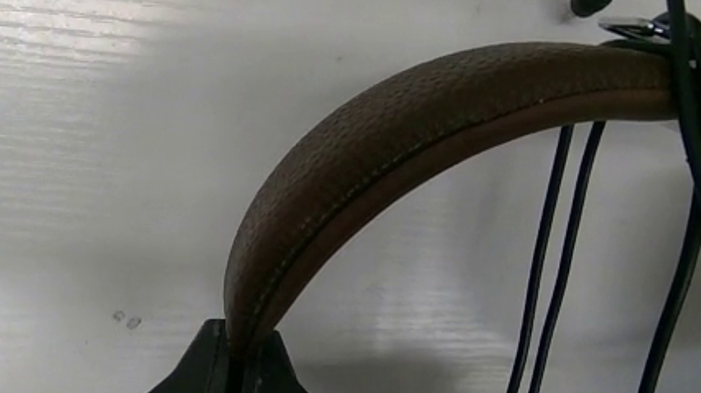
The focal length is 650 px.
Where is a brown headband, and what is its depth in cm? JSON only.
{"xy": [461, 104], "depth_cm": 10.6}
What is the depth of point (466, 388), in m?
0.227
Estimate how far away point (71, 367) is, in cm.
20.1
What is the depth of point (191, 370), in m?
0.110
